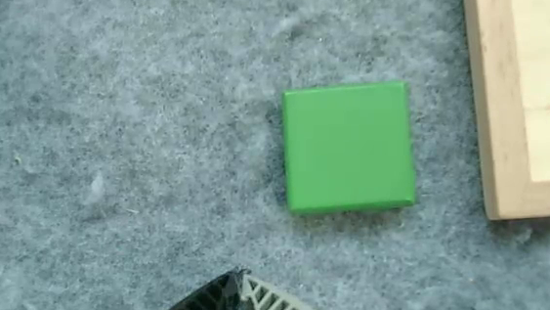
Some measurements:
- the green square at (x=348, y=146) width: 0.035 metres.
